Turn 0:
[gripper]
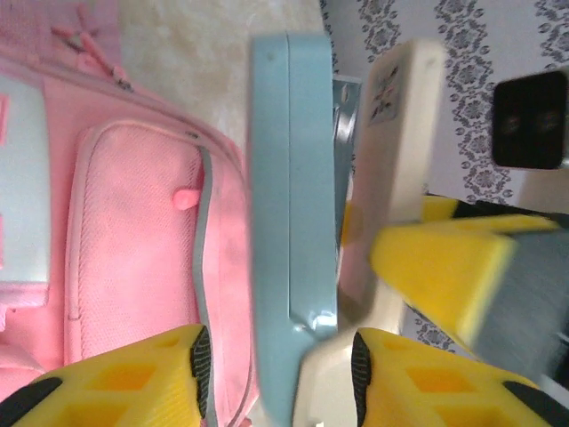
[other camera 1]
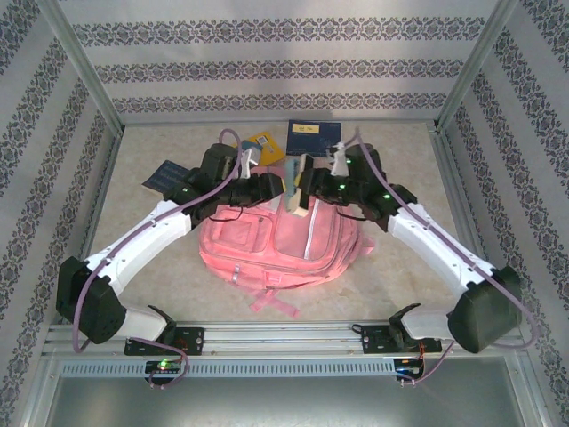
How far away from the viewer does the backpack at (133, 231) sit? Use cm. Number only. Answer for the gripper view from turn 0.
21.8

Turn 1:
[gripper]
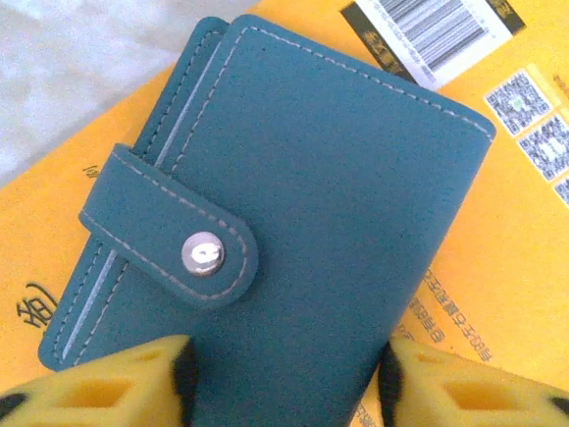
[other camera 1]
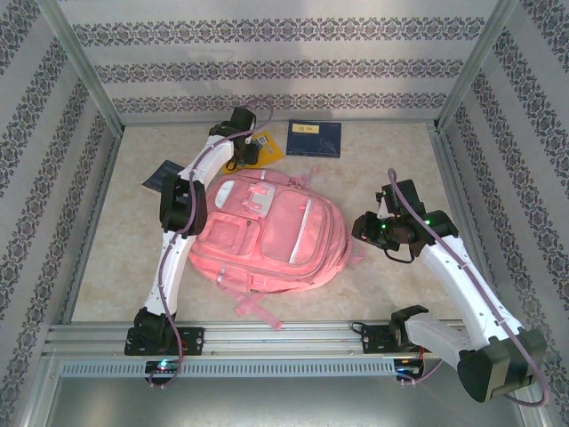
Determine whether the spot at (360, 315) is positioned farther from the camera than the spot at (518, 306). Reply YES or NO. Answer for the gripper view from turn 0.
YES

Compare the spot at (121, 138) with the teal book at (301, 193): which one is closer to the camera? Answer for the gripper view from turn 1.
teal book at (301, 193)

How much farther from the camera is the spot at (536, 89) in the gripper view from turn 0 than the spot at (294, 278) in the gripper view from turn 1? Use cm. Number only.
6.5

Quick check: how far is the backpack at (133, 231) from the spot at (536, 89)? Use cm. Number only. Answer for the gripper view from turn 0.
22.6

